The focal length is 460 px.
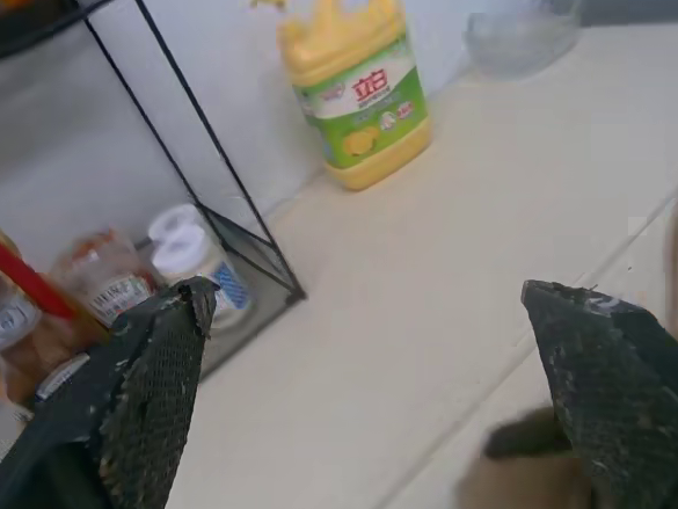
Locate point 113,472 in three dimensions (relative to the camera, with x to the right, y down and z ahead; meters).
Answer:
(-0.030, 0.029, 0.058)

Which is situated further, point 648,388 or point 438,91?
point 438,91

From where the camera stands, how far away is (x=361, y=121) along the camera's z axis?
21.33 inches

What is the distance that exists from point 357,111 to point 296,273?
0.660 ft

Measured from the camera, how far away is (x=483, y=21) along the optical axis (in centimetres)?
74.8

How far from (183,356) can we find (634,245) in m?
0.397

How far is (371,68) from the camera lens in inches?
20.25

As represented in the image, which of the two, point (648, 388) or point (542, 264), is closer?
point (648, 388)

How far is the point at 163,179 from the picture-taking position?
0.553 metres

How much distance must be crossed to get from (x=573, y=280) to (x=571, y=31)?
485 millimetres

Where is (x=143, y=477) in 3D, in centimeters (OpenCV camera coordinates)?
(-2.9, 3.3, 6.6)

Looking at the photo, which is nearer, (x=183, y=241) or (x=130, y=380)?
(x=130, y=380)

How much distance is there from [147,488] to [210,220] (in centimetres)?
55.1

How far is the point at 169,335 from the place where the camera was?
79mm

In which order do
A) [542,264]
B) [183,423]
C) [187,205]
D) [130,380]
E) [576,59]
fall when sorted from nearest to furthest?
[130,380], [183,423], [542,264], [187,205], [576,59]

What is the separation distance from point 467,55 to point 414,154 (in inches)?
10.91

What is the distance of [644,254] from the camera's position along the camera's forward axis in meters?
0.363

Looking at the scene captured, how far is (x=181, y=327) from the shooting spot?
0.278 feet

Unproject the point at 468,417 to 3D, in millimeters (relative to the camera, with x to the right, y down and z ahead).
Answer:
(91, 115, 320)

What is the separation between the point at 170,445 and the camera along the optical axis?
7.7cm

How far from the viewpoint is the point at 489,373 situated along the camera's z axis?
0.339 metres

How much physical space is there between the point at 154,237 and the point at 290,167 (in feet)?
0.792

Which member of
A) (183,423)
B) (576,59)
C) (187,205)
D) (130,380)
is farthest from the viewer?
(576,59)
